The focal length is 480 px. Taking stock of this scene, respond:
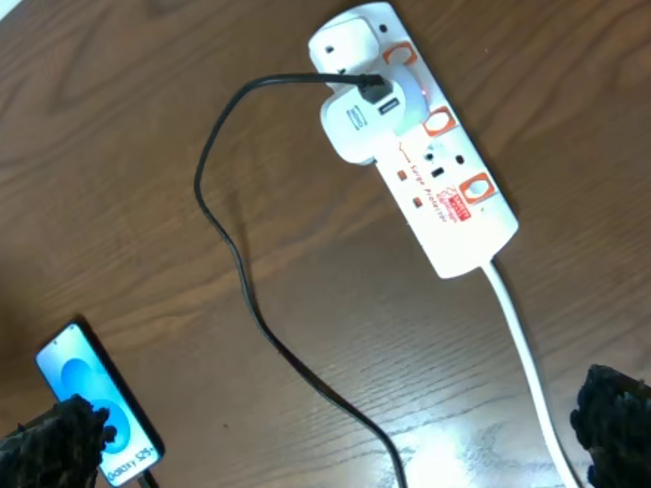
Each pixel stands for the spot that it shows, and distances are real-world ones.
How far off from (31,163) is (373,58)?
0.354 m

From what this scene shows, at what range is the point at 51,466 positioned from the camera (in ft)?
0.252

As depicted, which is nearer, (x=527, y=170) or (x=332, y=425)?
(x=527, y=170)

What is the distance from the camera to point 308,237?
395 millimetres

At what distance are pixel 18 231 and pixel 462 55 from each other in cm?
45.0

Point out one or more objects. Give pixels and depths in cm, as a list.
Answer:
- socket [420,148]: 33.8 cm

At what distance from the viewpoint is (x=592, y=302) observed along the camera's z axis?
33.9cm

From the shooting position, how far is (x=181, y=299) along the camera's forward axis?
0.433m

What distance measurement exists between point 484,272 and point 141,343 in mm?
315

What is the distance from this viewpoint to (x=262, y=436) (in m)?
0.420

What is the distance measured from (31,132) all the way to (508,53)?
0.439 meters

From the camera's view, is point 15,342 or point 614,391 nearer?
point 614,391

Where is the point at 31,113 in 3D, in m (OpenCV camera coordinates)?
(-0.289, -0.129, 0.467)

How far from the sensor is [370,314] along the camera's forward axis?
384 mm

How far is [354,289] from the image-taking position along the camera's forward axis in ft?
1.268

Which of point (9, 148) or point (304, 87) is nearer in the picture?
point (304, 87)

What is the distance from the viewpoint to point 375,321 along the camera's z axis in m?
0.383

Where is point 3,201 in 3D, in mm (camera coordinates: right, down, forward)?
(-330, -43, 485)
